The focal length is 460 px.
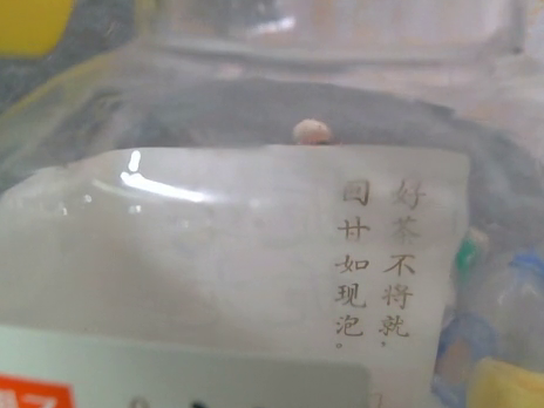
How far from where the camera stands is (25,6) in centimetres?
8.6

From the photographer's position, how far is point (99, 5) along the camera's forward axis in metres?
0.493

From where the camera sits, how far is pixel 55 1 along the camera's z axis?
0.298 feet

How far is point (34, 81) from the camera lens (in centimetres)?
41.4
